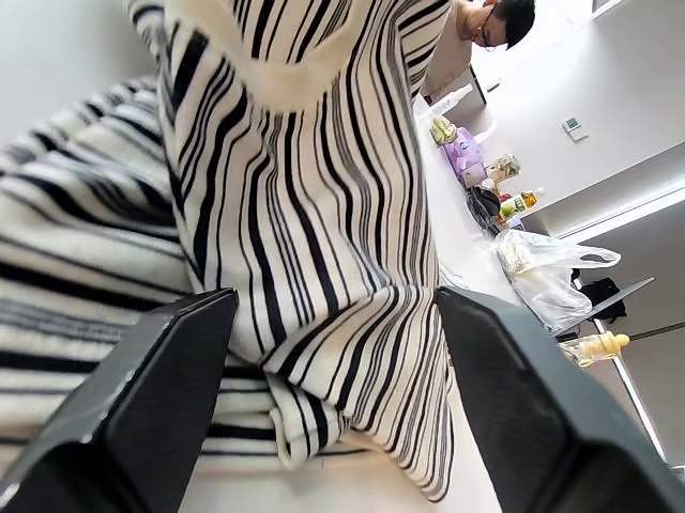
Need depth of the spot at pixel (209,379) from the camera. 83mm
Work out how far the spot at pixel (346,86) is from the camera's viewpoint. 137mm
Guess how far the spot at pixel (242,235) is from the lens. 114mm
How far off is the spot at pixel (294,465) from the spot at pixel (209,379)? 47mm
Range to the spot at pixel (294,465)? 107mm
